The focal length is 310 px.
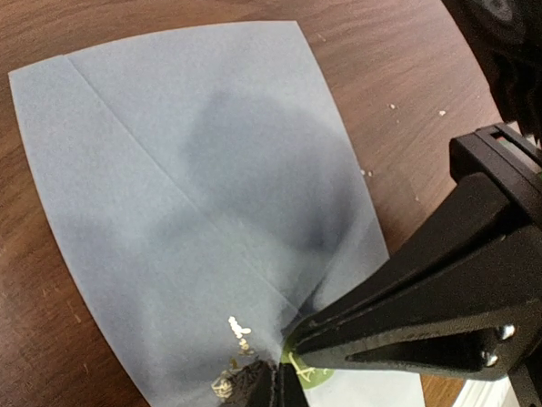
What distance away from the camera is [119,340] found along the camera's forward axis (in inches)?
2.80

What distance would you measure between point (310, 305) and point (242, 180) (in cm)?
4.9

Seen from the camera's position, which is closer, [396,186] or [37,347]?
[37,347]

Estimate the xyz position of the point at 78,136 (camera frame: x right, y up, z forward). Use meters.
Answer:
(-0.053, 0.019, 0.072)

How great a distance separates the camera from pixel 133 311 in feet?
0.244

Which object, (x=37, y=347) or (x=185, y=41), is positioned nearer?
(x=37, y=347)

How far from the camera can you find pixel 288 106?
0.108 meters

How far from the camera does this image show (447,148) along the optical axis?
0.577ft

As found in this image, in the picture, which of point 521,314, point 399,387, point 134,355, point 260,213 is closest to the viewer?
point 521,314

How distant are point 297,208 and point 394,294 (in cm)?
4.3

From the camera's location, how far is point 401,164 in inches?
5.69

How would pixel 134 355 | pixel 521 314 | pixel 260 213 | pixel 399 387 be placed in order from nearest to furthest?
pixel 521 314
pixel 134 355
pixel 260 213
pixel 399 387

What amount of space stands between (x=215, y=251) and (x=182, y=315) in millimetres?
21

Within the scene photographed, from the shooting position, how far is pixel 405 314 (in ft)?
0.235

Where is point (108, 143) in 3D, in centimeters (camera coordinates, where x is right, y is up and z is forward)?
(-4.5, 1.7, 7.6)

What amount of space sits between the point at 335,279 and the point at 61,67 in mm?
117

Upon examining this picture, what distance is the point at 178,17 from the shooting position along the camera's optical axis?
3.66 inches

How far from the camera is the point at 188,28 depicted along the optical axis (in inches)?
3.68

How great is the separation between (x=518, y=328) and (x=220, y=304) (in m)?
0.086

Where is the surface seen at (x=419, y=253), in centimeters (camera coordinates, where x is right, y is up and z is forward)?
(4.2, -1.4, 7.9)

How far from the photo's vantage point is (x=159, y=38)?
0.286 ft

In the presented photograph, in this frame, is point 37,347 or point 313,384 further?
point 313,384

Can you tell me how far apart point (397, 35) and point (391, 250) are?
5.40 inches
